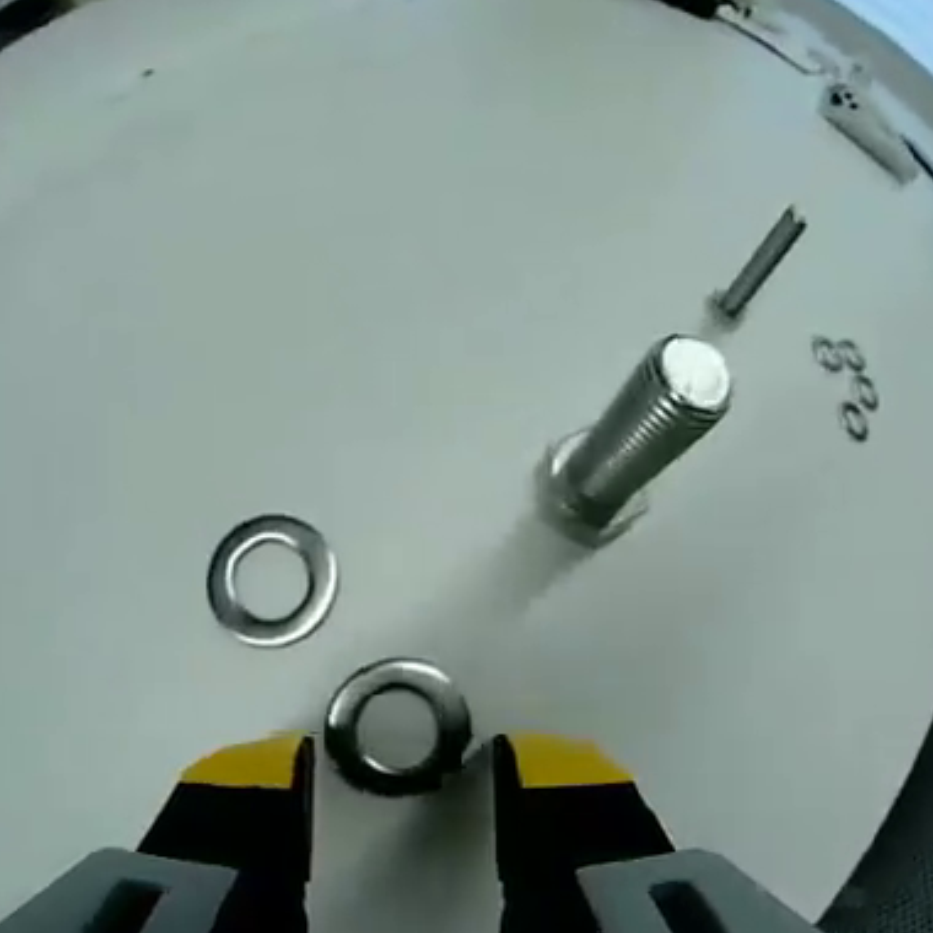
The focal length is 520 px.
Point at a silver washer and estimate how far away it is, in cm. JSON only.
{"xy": [273, 529], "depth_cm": 14.6}
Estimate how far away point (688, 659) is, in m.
0.136
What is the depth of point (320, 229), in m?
0.186
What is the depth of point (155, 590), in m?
0.142
